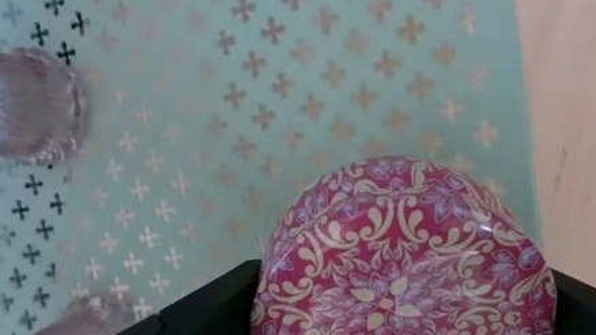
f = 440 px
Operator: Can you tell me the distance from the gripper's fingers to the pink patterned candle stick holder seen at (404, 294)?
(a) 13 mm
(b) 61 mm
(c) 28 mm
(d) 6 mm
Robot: c
